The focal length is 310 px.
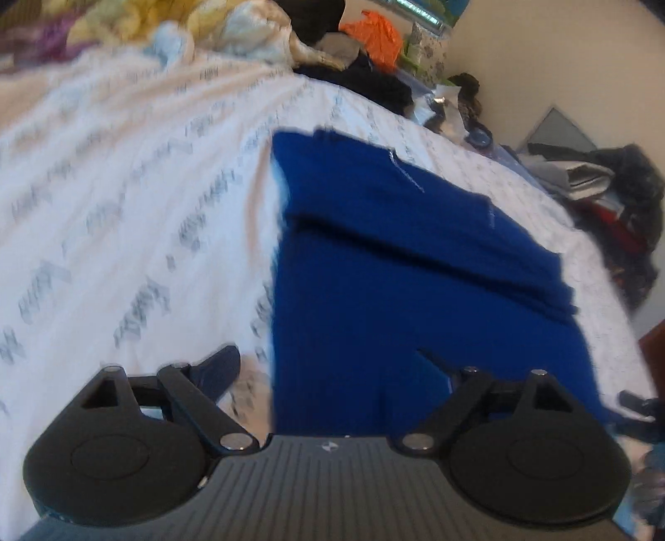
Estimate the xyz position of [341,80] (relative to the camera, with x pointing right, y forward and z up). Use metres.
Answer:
(0.032, 0.577, 0.434)

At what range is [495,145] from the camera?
871 millimetres

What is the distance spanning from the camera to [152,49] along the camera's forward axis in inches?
14.34

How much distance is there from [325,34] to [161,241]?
2.880ft

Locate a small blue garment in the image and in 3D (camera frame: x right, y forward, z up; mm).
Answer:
(415, 258), at (75, 254, 18)

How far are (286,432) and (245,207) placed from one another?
6.28 inches

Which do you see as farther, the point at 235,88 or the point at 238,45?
the point at 238,45

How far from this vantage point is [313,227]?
0.230 meters

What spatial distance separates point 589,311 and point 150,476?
0.632 metres

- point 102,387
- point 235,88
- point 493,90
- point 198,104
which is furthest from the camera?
point 493,90

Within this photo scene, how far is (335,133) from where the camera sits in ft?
1.186

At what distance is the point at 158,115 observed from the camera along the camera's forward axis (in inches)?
9.84

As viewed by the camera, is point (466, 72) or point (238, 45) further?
point (466, 72)

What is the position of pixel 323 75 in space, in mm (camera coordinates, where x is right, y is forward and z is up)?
(-6, 567, 442)

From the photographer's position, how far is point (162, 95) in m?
0.269

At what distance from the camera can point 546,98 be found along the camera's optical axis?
1.683 meters

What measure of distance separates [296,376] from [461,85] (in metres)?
2.911

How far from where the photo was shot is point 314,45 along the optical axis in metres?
0.678
